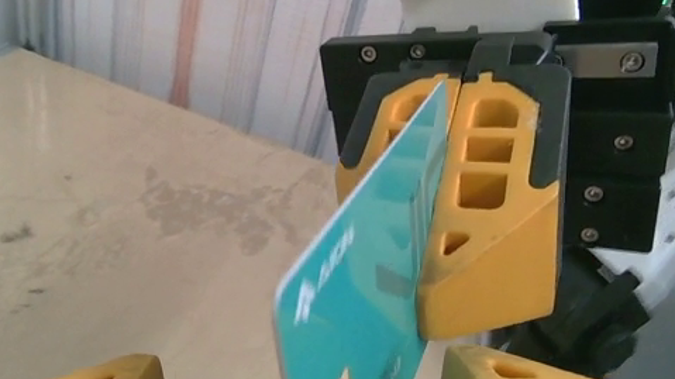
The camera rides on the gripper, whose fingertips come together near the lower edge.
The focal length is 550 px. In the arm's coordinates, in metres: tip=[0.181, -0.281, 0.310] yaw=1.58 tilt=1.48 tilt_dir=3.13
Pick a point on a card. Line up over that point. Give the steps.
Card: pixel (362, 330)
Spot straight below the gripper: (297, 371)
Error right in the picture ~ 0.006 m
Error up in the picture ~ -0.004 m
Picture right, in the arm's axes = (cos(yaw), sin(yaw)) = (cos(1.58), sin(1.58)) = (-0.009, 1.000)
Picture up, in the arm's axes = (-sin(yaw), cos(yaw)) = (-1.000, -0.009)
Move = error right * picture right + error up * picture up = 0.006 * (-0.009, 1.000) + (-0.004) * (-1.000, -0.009) = (0.004, 0.006) m
New position = tip + move = (0.181, -0.281) + (0.004, 0.006) = (0.185, -0.275) m
Length of the move = sqrt(0.004**2 + 0.006**2) = 0.007 m
Lined up already (within 0.02 m)? 0.007 < 0.02, so yes
